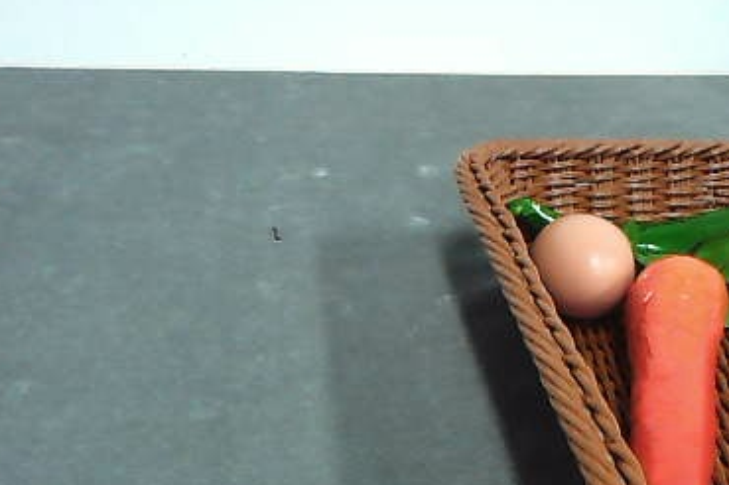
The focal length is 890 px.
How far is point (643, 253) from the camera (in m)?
0.386
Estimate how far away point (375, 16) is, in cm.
69.0
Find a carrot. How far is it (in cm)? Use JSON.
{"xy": [680, 298], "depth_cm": 33.4}
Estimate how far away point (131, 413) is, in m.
0.337
